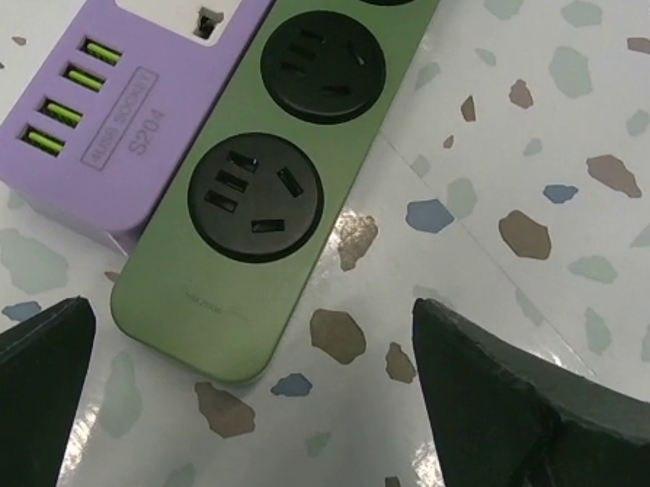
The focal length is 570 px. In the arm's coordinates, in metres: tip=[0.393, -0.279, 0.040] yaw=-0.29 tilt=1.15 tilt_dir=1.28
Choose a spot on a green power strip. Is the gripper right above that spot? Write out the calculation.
Green power strip: at (213, 278)
Going straight down, the gripper lands at: (251, 310)
Error right in the image ≈ -0.010 m
Error up in the image ≈ 0.008 m
Image right, in the arm's axes = (cos(yaw), sin(yaw)) = (cos(-0.29), sin(-0.29)) = (0.958, -0.286)
Image up, in the arm's axes = (-sin(yaw), cos(yaw)) = (0.286, 0.958)
Move = error right · image right + error up · image up = -0.010 · (0.958, -0.286) + 0.008 · (0.286, 0.958) = (-0.007, 0.011) m
Goal = tip + move = (0.393, -0.279) + (-0.007, 0.011) = (0.386, -0.268) m
Length of the move = √((-0.007)² + 0.011²) = 0.013 m
Lined up (within 0.02 m)? 0.013 < 0.02, so yes
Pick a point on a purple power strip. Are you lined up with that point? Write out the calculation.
Purple power strip: at (103, 167)
Going straight down, the gripper lands at: (251, 310)
Error right in the image ≈ -0.040 m
Error up in the image ≈ 0.037 m
Image right, in the arm's axes = (cos(yaw), sin(yaw)) = (cos(-0.29), sin(-0.29)) = (0.958, -0.286)
Image up, in the arm's axes = (-sin(yaw), cos(yaw)) = (0.286, 0.958)
Move = error right · image right + error up · image up = -0.040 · (0.958, -0.286) + 0.037 · (0.286, 0.958) = (-0.028, 0.047) m
Goal = tip + move = (0.393, -0.279) + (-0.028, 0.047) = (0.365, -0.232) m
Length of the move = √((-0.028)² + 0.047²) = 0.055 m
Lined up (within 0.02 m)? 0.055 ≥ 0.02, so no
